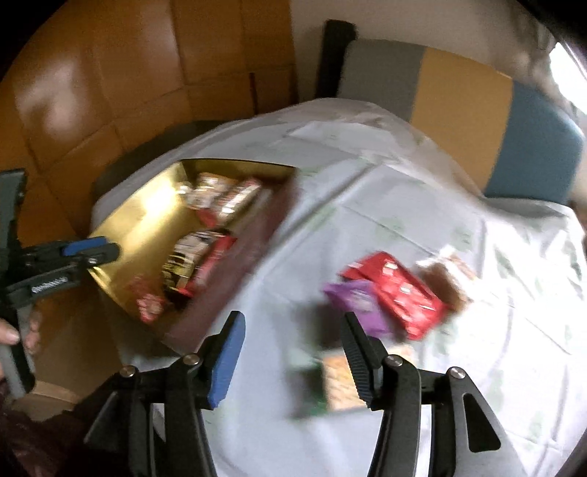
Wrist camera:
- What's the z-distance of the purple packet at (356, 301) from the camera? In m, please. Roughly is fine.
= 0.20
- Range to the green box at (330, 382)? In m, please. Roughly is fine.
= 0.16
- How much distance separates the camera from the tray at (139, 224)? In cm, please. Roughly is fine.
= 34
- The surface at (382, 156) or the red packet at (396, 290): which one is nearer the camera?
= red packet at (396, 290)
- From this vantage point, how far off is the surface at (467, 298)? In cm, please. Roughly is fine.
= 20
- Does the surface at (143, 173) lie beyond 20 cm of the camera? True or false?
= True.
